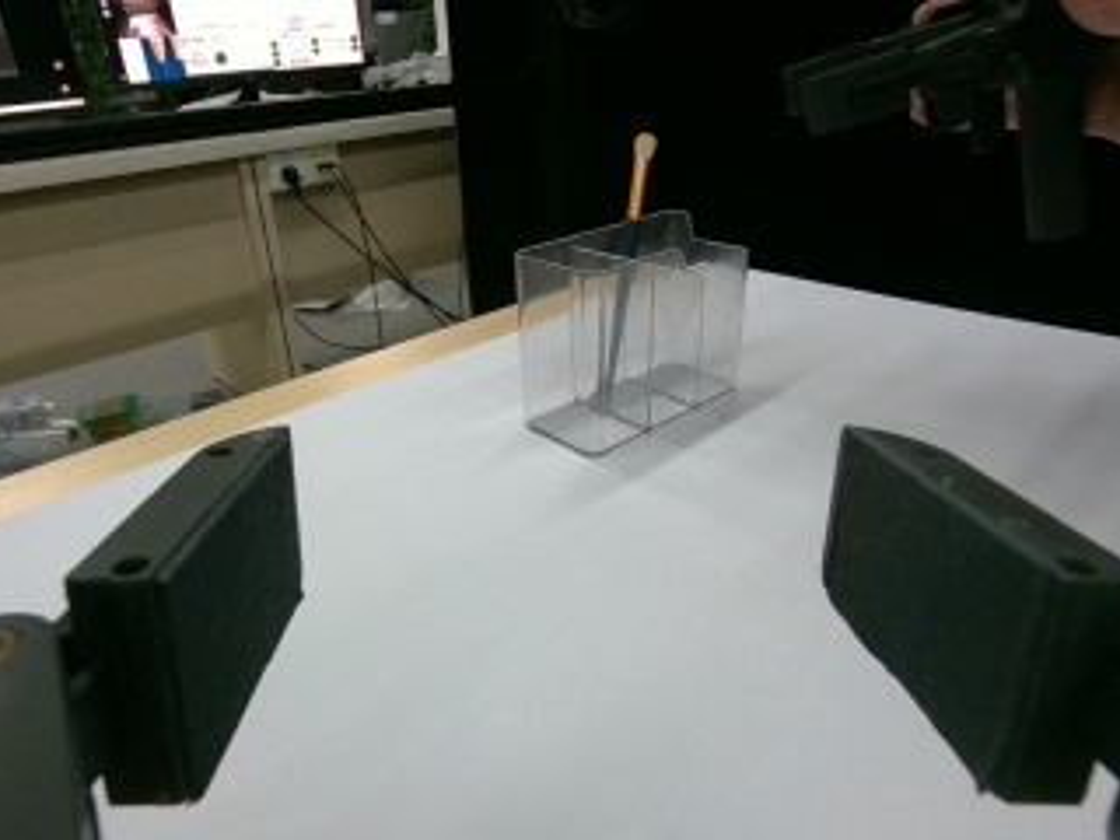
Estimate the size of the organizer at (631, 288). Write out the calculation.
Real size ≈ 12.3 cm
Edges: (627, 221), (642, 430)
Size in pixels = √((642 − 627)² + (430 − 221)²) = 210 px
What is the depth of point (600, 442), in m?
0.397
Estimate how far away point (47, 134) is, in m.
1.253
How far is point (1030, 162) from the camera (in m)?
0.345
